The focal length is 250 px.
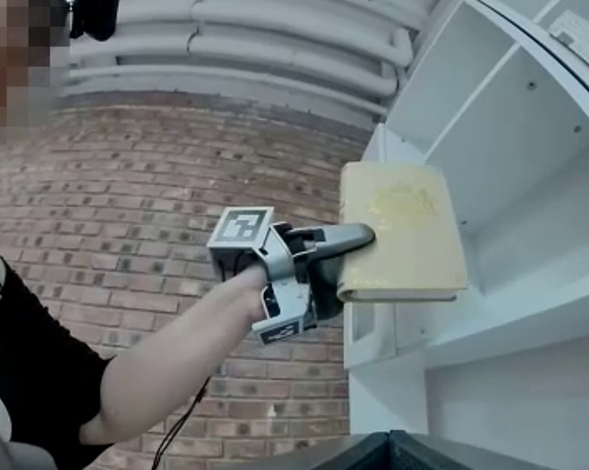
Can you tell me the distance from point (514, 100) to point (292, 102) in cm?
129.9

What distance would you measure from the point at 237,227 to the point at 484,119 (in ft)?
1.246

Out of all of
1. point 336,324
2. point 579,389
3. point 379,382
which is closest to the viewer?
point 579,389

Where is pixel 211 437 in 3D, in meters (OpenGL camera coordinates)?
(-0.280, -0.531, -0.591)

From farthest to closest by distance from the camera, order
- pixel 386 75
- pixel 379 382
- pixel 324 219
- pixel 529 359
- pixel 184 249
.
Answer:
1. pixel 386 75
2. pixel 324 219
3. pixel 184 249
4. pixel 379 382
5. pixel 529 359

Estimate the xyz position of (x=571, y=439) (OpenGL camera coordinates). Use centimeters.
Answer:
(43.9, -32.3, -15.2)

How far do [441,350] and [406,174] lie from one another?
0.923 feet

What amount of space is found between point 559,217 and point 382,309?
1.238 ft

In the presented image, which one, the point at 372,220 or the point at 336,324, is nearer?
the point at 372,220

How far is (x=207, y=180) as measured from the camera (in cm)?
106.2

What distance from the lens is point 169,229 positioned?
0.932 m

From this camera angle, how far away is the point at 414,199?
334 millimetres

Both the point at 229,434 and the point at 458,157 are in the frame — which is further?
the point at 229,434

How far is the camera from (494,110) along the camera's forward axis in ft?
0.979

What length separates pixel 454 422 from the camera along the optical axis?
17.17 inches

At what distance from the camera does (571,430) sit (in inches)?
6.28

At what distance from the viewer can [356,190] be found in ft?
1.189

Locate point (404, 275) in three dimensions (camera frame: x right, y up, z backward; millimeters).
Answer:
(126, -44, -274)

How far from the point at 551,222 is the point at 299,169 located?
0.976 metres

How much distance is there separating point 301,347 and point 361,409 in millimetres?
274

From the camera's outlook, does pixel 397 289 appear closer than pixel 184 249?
Yes

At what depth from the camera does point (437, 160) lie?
0.404 m

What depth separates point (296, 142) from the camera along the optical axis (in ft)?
4.110
